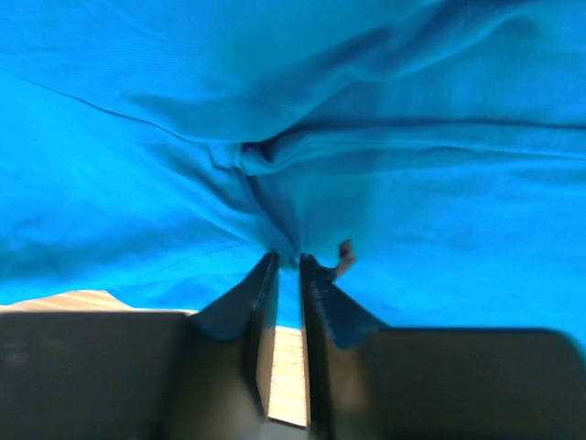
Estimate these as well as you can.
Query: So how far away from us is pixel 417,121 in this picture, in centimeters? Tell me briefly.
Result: Looking through the camera, pixel 417,121 is about 11.3 centimeters away.
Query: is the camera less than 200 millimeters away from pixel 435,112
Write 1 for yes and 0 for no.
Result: 1
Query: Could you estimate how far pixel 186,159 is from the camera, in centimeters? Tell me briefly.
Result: The distance from the camera to pixel 186,159 is 13.9 centimeters.
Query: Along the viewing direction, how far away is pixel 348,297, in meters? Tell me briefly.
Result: The depth of pixel 348,297 is 0.098 meters.
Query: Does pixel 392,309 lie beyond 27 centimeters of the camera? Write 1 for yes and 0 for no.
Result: 0
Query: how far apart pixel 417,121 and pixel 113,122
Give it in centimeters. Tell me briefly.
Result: Pixel 417,121 and pixel 113,122 are 10.9 centimeters apart.
